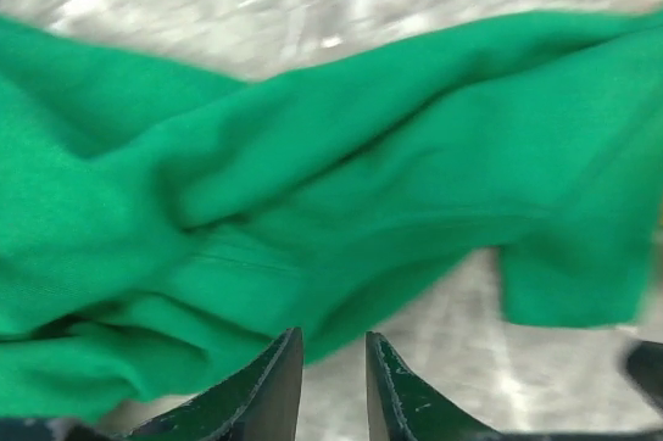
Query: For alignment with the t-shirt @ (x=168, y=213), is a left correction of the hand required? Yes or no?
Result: Yes
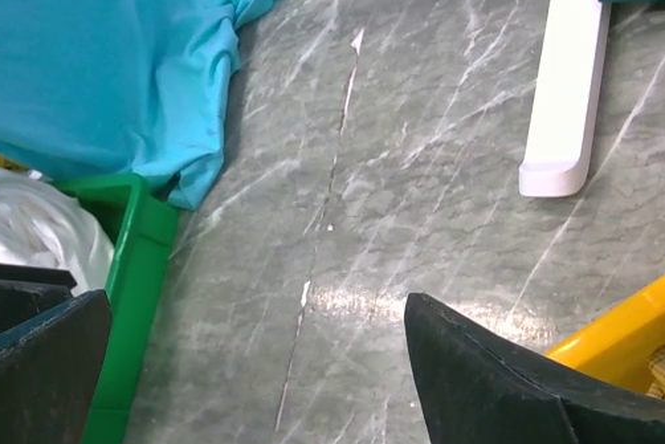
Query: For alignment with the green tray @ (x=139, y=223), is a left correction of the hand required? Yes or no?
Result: Yes
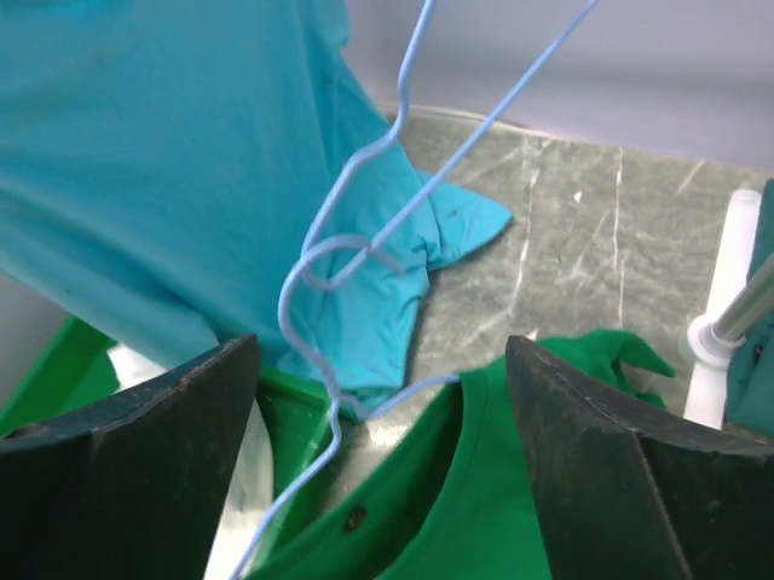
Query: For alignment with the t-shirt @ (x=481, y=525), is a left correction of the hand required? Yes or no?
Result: No
